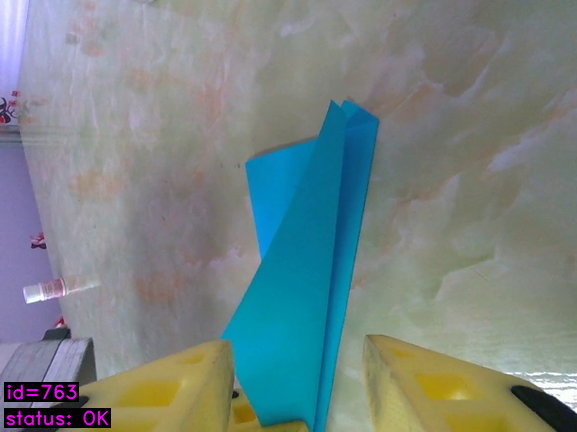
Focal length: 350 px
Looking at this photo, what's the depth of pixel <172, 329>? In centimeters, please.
approx. 29.1 centimetres
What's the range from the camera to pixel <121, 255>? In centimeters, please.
approx. 35.5 centimetres
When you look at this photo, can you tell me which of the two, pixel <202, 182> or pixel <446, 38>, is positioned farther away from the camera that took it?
pixel <202, 182>
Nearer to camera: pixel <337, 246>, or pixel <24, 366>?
pixel <24, 366>
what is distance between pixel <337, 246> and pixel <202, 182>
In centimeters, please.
approx. 11.4 centimetres
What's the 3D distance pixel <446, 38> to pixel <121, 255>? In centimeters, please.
approx. 34.4 centimetres
